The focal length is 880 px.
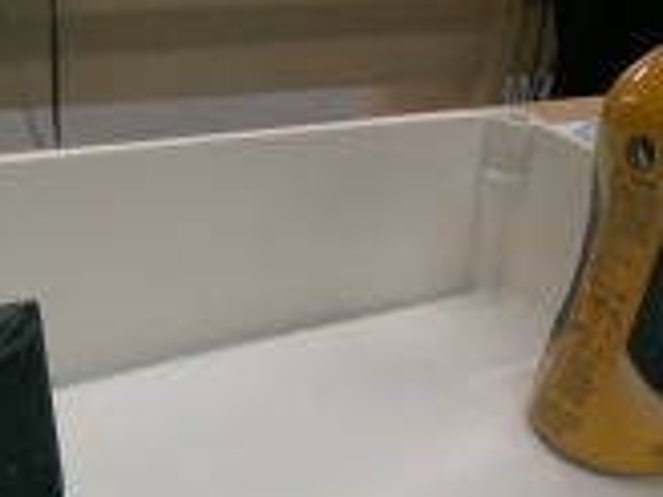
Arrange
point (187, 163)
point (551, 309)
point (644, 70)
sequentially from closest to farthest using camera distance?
point (644, 70), point (187, 163), point (551, 309)

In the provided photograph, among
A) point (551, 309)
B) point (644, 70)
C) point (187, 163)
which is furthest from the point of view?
point (551, 309)

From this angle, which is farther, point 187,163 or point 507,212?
point 507,212

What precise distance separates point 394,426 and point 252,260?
85 mm

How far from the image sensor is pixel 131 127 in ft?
5.580

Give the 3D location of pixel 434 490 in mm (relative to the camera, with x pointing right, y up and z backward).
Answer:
(34, -80, -281)

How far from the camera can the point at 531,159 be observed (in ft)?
1.248

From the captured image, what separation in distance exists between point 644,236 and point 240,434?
0.148m

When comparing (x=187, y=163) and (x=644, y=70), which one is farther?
(x=187, y=163)

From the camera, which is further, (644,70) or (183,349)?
(183,349)

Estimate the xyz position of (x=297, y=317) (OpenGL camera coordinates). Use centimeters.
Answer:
(-1.3, -2.9, -36.0)

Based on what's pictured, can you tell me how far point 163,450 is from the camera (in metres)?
0.290

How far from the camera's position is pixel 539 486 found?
28.5cm

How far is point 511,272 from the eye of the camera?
397 millimetres

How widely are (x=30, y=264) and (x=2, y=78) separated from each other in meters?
1.386

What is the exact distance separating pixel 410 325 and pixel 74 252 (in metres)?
0.141

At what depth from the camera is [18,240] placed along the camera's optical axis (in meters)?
0.294

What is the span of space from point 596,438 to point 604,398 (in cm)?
1.5

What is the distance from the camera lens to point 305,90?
181.8 centimetres

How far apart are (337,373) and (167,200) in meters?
0.091

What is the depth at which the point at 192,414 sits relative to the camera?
0.309 metres

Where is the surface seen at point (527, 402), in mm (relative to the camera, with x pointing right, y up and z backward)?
(73, -57, -319)

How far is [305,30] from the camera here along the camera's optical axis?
5.745 feet
